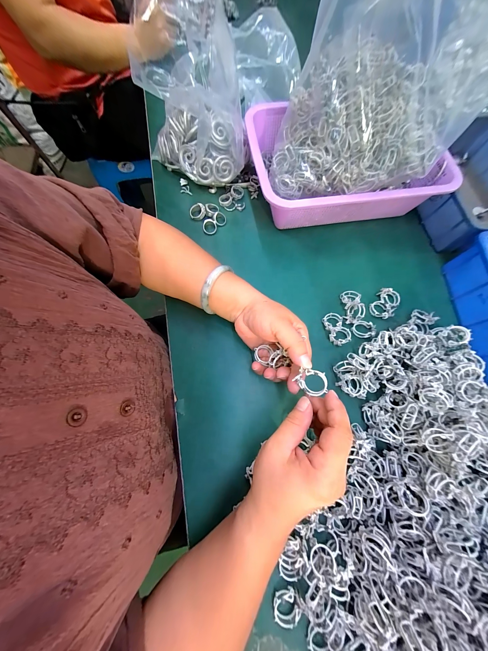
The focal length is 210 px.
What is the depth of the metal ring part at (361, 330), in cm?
31.3
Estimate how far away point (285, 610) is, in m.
0.209
